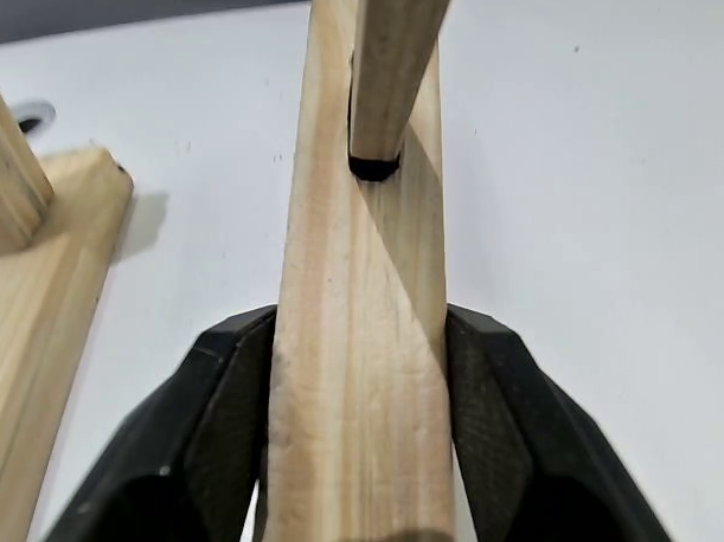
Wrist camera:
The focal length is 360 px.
**Question:** Please compare the spot at x=369, y=260 and the spot at x=520, y=304 and say which is nearer to the camera.
**Answer:** The spot at x=369, y=260

**Question:** Need to know the nearer one: the spot at x=428, y=257 or the spot at x=399, y=514.
**Answer:** The spot at x=399, y=514

**Question:** i need the depth for the spot at x=101, y=269
(in cm)
**Answer:** 17.0 cm

